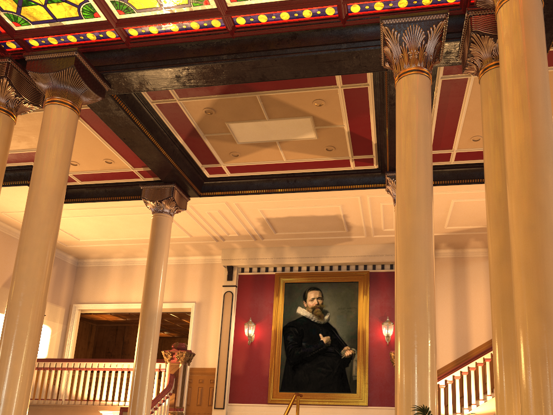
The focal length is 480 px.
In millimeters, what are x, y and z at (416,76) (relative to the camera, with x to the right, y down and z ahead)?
(1360, -1273, 4975)

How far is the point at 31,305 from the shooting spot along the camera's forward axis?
16.5ft

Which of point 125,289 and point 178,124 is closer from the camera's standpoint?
point 178,124

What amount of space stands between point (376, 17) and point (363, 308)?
809 cm

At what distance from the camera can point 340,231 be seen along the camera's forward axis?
11.6 meters

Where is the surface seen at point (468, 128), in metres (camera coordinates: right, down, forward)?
(2.83, -1.16, 7.29)

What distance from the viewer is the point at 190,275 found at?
549 inches

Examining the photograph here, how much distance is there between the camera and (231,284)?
1317 centimetres

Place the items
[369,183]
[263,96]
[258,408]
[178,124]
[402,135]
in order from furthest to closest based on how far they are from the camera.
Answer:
[258,408]
[369,183]
[178,124]
[263,96]
[402,135]

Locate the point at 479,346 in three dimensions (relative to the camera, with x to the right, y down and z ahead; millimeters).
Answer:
(5084, 3384, 11308)

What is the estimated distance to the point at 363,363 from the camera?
11.5 meters

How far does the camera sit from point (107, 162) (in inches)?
355

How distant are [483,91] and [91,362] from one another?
8318 mm

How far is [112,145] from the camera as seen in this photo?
27.7 ft

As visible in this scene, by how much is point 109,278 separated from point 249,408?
19.2 ft

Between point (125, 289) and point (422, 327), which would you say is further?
point (125, 289)

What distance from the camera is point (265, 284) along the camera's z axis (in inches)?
514

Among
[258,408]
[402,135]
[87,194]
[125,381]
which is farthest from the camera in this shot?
[258,408]

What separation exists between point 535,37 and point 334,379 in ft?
31.2

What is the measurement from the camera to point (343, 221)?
11.0 meters

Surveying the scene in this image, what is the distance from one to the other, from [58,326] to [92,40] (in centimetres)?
1006

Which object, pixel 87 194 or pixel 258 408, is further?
pixel 258 408

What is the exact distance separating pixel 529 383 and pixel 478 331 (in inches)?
369
